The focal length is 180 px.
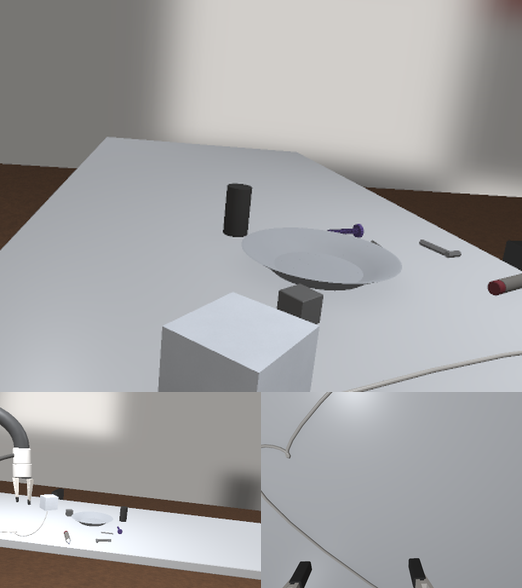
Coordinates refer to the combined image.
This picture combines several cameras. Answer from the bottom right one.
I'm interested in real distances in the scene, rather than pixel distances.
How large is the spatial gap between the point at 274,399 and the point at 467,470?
203mm

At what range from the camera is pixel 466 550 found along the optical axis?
225 mm

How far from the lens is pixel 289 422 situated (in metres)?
0.18

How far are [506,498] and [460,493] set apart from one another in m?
0.05

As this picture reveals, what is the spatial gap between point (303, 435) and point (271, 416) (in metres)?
0.04

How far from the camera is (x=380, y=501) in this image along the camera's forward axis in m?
0.21

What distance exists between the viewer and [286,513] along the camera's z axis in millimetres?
213

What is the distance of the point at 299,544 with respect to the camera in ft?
0.75

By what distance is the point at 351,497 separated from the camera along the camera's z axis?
0.20 meters

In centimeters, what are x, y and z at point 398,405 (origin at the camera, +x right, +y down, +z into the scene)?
(0.6, -7.8, 17.3)

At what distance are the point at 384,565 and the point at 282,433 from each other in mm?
191

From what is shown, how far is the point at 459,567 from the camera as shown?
23.4cm

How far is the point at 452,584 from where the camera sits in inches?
9.59

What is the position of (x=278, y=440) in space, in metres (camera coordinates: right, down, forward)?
(-0.117, -0.052, 0.185)

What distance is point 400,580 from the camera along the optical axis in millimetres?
243

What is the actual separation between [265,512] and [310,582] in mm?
115

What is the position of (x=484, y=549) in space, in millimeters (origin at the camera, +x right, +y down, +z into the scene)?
(109, 69, 224)
